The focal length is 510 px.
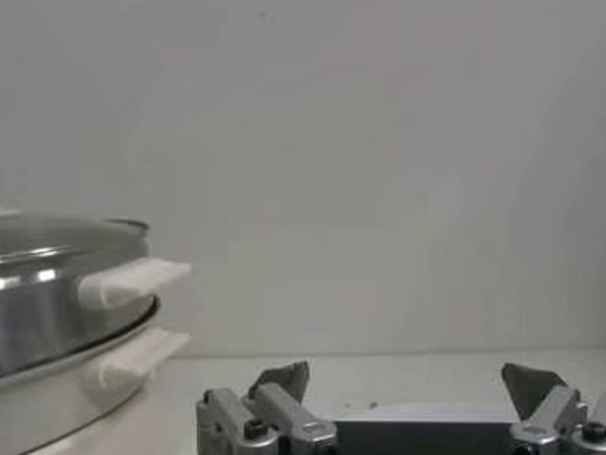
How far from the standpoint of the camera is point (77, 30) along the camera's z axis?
73.4cm

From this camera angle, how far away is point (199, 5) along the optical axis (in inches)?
27.50

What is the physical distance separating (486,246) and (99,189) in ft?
1.774

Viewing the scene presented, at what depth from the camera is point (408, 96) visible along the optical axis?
0.661 metres

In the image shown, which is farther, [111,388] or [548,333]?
[548,333]

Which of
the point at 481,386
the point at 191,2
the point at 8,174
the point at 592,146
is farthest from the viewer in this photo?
the point at 8,174

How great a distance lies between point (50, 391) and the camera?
0.366 m

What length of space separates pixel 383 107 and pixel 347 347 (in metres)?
0.336

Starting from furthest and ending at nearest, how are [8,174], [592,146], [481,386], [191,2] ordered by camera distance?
[8,174] > [191,2] > [592,146] > [481,386]

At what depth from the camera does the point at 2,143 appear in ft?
2.555

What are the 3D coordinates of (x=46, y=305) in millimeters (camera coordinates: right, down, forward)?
(-166, 52, 363)

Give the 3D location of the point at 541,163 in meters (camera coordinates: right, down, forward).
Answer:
(0.315, -0.086, 0.642)

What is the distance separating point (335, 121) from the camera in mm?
684

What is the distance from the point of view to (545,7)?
0.615 metres

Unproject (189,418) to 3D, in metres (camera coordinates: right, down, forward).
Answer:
(-0.123, 0.211, 0.581)

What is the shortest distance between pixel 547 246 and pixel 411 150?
0.227 metres

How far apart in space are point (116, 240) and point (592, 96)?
1.906 ft

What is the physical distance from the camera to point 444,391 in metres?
0.576

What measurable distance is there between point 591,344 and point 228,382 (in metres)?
0.502

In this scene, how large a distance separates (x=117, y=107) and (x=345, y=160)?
31.4 cm

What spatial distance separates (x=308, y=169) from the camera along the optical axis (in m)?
0.700

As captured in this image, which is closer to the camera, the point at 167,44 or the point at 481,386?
the point at 481,386

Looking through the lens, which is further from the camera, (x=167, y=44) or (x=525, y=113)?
(x=167, y=44)
